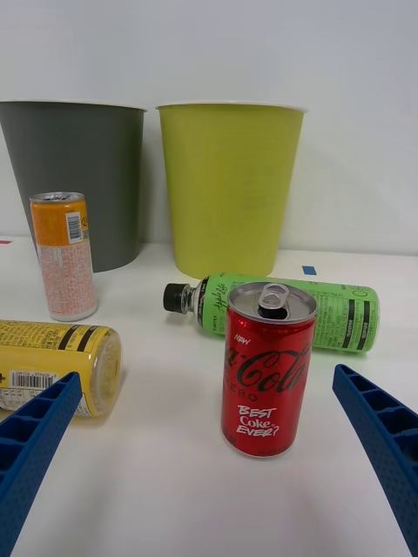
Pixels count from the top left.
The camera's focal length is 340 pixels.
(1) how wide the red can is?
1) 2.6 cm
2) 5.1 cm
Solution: 2
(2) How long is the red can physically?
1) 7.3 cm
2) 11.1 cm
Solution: 2
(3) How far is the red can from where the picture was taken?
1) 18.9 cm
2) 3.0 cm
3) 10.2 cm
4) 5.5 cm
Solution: 1
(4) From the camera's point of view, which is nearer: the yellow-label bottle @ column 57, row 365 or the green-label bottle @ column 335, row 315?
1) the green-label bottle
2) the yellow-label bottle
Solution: 2
